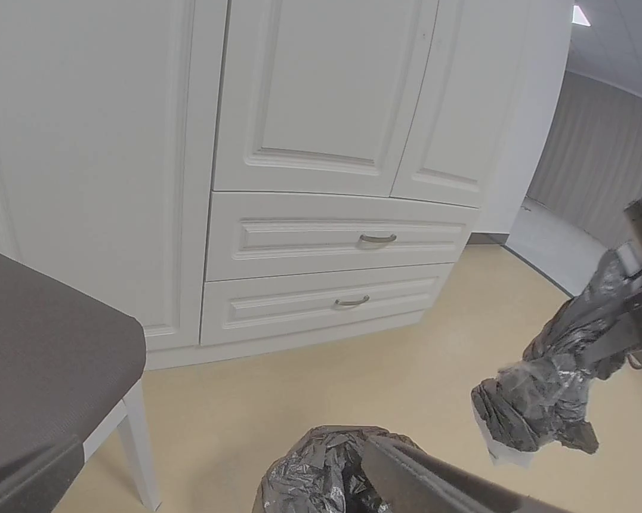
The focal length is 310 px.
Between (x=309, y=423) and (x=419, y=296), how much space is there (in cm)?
54.9

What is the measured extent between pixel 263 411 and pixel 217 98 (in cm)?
62.7

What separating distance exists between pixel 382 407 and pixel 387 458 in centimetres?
75.9

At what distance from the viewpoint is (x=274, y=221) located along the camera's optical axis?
0.58 meters

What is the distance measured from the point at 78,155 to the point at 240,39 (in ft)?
0.94

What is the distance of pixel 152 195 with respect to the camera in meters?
0.43

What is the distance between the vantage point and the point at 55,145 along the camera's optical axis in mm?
311

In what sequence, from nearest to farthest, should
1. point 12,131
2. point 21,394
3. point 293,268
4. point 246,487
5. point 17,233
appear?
point 21,394 → point 12,131 → point 17,233 → point 246,487 → point 293,268

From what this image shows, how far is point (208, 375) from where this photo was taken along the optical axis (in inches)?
26.39

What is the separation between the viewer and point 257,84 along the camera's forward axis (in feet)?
1.44

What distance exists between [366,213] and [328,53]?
1.083 feet

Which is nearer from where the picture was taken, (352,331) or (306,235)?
(306,235)

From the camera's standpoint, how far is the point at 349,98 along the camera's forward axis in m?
0.53

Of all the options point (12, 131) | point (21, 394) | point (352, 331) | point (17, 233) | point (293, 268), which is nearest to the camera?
point (21, 394)

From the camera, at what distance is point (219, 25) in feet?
1.20

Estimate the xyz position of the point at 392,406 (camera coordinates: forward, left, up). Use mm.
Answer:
(765, -201, -377)

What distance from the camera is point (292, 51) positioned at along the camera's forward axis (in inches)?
17.32

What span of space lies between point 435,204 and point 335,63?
44.4cm

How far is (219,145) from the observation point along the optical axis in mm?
452

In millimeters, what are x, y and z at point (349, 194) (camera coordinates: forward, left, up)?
(643, -61, 124)

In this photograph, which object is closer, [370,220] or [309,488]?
[309,488]

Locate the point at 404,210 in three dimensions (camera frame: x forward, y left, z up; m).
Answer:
(0.754, -0.199, 0.109)

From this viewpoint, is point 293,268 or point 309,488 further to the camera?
point 293,268
